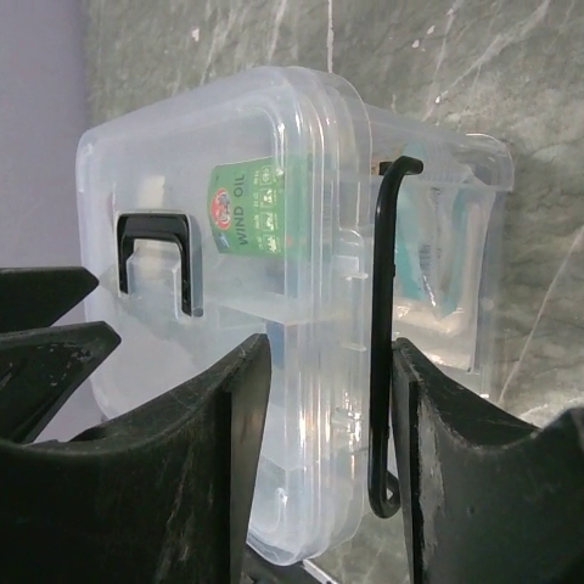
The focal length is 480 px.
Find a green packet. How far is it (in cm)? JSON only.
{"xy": [254, 222], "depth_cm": 16.4}
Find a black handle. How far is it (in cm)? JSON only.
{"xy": [170, 228], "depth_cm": 19.3}
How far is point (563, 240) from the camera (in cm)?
21.2
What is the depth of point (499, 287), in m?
0.24
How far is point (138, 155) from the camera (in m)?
0.22
